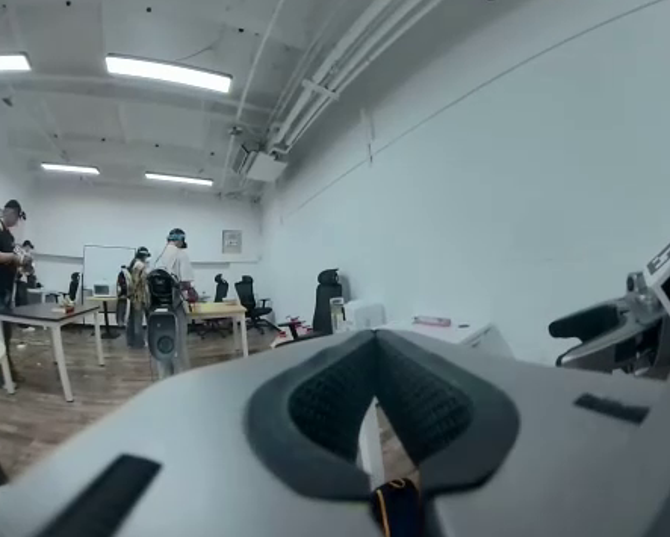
From the look of it, pixel (462, 288) is 1.24 m from the camera.
Pixel (244, 221) lies at a distance from pixel (182, 126) of about 2.53 m.
From pixel (404, 214) to pixel (236, 34) it is 2.63 m.
Relative to the camera, pixel (404, 214) sits at a depth of 1.59 m.
In camera coordinates, pixel (285, 335) has a depth of 2.57 m.
Pixel (182, 126) lies at roughly 2.89 m from the camera.
Looking through the camera, pixel (468, 34) is about 0.86 m away.
The range from the camera to pixel (244, 221) is 5.15 m.
